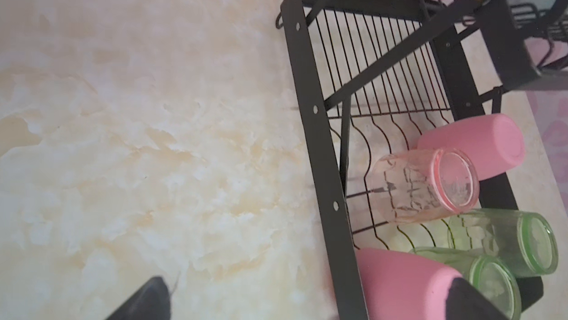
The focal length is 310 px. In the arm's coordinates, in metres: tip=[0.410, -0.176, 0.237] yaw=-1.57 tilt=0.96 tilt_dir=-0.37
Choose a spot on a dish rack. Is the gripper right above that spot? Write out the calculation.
Dish rack: pixel (381, 70)
Going straight down, the gripper lands at: (187, 273)
Error right in the picture: about 0.105 m
Error up in the picture: about 0.142 m
Picture right, in the arm's axes = (cos(yaw), sin(yaw)) = (cos(-1.57), sin(-1.57)) = (0.001, -1.000)
Picture up, in the arm's axes = (-sin(yaw), cos(yaw)) = (1.000, 0.001)
Move = error right * picture right + error up * picture up = 0.105 * (0.001, -1.000) + 0.142 * (1.000, 0.001) = (0.142, -0.105) m
Target = tip + move = (0.410, -0.176) + (0.142, -0.105) = (0.552, -0.281) m
Distance to move = sqrt(0.142^2 + (-0.105)^2) = 0.177 m
Lined up (within 0.02 m)? 0.177 >= 0.02, so no
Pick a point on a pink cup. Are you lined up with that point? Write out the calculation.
Pink cup: pixel (487, 136)
Going straight down, the gripper lands at: (187, 273)
Error right in the picture: about 0.286 m
Error up in the picture: about 0.129 m
Picture right, in the arm's axes = (cos(yaw), sin(yaw)) = (cos(-1.57), sin(-1.57)) = (0.001, -1.000)
Picture up, in the arm's axes = (-sin(yaw), cos(yaw)) = (1.000, 0.001)
Move = error right * picture right + error up * picture up = 0.286 * (0.001, -1.000) + 0.129 * (1.000, 0.001) = (0.129, -0.286) m
Target = tip + move = (0.410, -0.176) + (0.129, -0.286) = (0.539, -0.462) m
Distance to move = sqrt(0.129^2 + (-0.286)^2) = 0.314 m
Lined up (within 0.02 m)? 0.314 >= 0.02, so no
